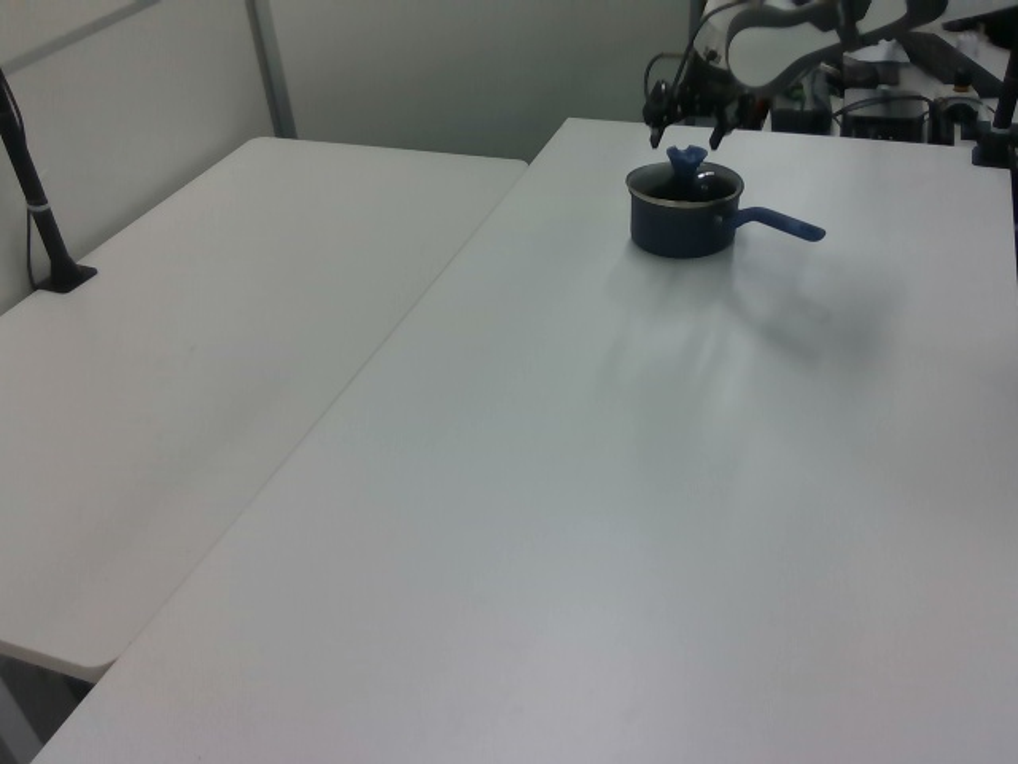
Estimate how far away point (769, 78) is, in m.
1.107
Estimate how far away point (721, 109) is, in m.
1.342
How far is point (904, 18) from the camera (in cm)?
99.1
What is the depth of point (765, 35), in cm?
108.3
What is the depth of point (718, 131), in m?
1.406
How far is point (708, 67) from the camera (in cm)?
126.9
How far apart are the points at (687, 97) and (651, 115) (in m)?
0.054
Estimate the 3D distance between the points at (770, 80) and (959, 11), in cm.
20.5
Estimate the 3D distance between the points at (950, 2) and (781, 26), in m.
0.173
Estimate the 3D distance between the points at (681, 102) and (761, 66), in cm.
24.1
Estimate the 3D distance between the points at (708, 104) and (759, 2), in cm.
19.1
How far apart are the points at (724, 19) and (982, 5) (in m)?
0.320
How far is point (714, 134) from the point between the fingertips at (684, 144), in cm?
4.6
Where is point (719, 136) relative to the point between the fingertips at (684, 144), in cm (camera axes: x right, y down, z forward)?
4.7, -0.7, -1.8
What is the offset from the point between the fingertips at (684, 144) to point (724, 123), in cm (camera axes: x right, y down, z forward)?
4.9, -1.9, -4.2
